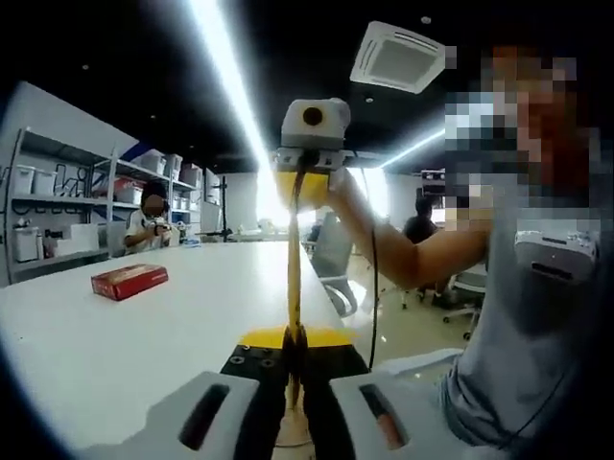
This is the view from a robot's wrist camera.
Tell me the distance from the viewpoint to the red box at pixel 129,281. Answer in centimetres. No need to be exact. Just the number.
40
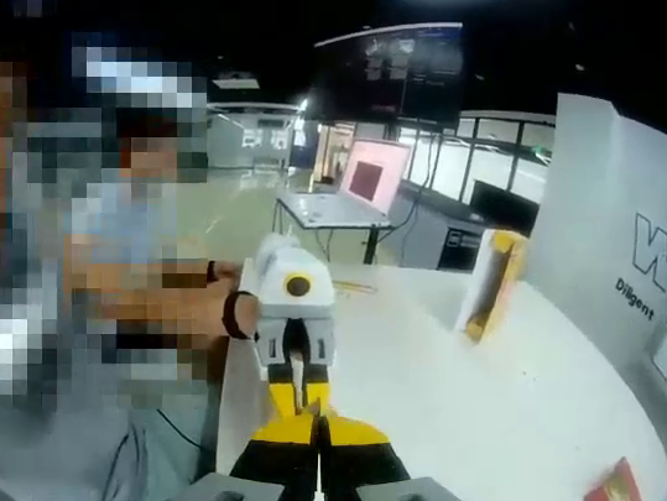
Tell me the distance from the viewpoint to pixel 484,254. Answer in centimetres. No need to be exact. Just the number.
48
